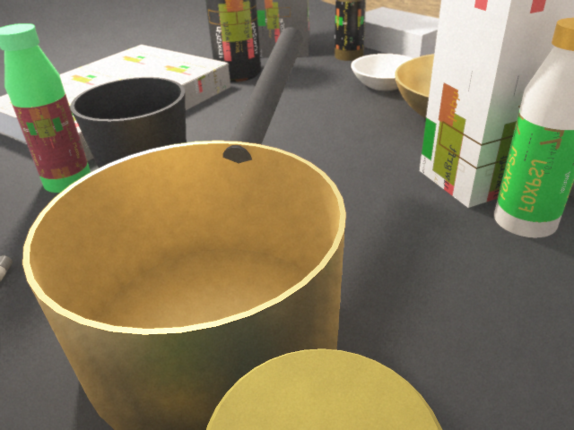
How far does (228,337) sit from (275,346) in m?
0.029

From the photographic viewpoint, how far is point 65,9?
3.549ft

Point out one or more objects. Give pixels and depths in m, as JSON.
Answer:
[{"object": "bowl", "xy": [379, 69], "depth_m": 0.679}, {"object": "box", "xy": [400, 32], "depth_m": 0.724}]

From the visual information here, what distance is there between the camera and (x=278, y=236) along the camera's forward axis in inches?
14.52

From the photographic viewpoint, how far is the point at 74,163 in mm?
470

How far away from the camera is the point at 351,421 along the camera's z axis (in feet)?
0.539

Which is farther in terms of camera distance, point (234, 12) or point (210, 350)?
point (234, 12)

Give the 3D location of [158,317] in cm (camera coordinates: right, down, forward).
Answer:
(-8.6, 6.9, 33.6)

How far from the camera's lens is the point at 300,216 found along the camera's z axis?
0.340m

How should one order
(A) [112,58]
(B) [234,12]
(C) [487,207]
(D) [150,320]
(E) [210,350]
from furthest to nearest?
(A) [112,58] > (B) [234,12] > (C) [487,207] > (D) [150,320] > (E) [210,350]

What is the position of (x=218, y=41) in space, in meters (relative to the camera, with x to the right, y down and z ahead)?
(-0.090, -0.228, 0.659)

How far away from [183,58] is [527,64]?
18.00 inches

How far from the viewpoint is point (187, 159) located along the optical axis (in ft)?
1.135

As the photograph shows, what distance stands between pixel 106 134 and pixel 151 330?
0.212 metres

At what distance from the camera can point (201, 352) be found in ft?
0.706

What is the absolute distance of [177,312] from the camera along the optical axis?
0.339 meters

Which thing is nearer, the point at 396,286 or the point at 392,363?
the point at 392,363

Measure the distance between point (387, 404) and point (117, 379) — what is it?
12.9cm
